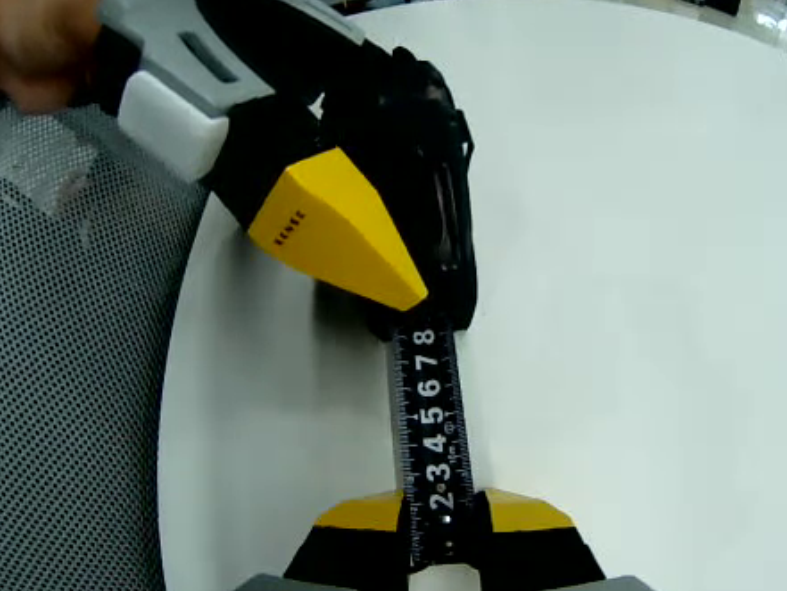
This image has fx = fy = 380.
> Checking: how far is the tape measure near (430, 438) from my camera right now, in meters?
0.121 meters
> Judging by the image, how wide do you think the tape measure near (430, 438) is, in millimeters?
23 millimeters
